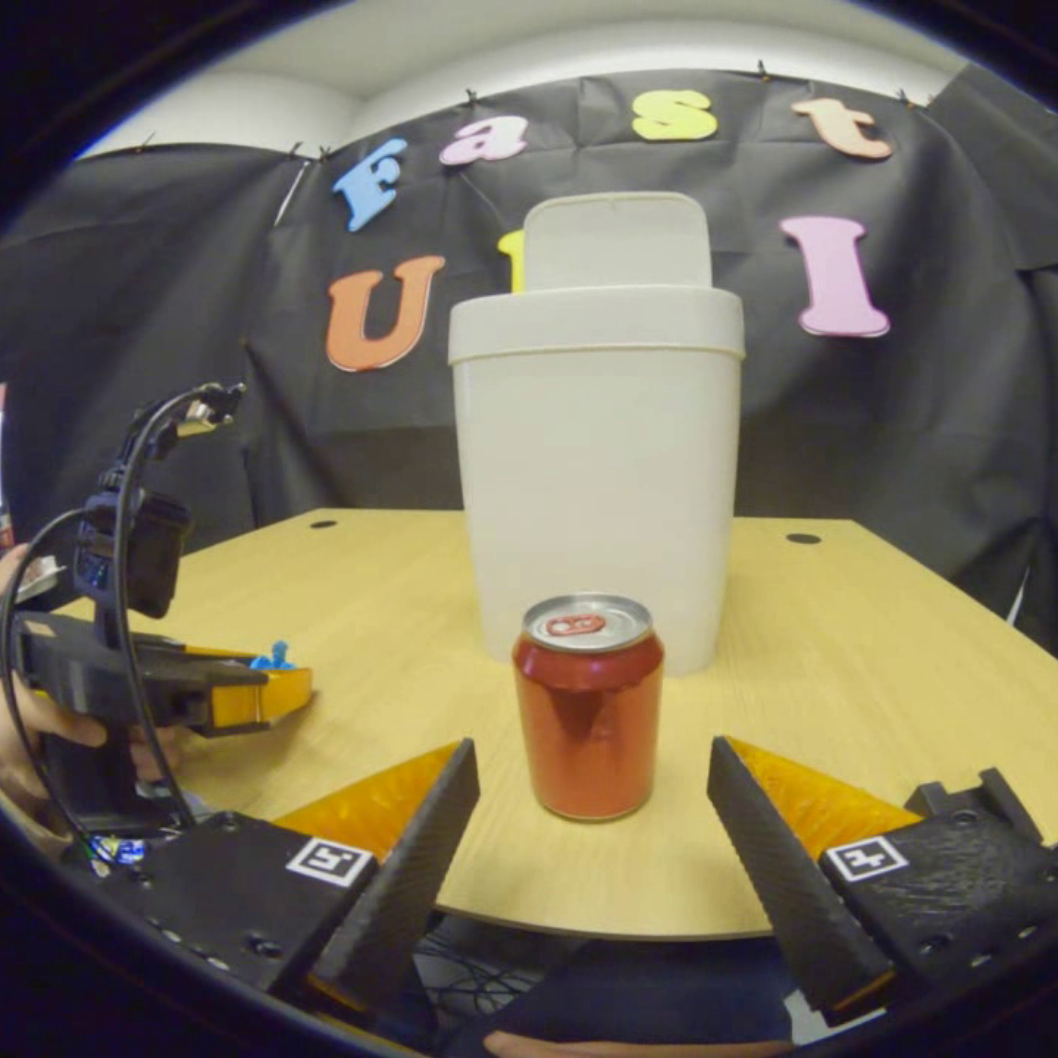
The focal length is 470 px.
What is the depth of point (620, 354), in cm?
26.1
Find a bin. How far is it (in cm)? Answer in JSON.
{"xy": [600, 485], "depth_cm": 29.3}
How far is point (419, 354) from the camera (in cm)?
84.4
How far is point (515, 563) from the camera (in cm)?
32.2
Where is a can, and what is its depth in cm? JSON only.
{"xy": [588, 704], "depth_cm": 16.5}
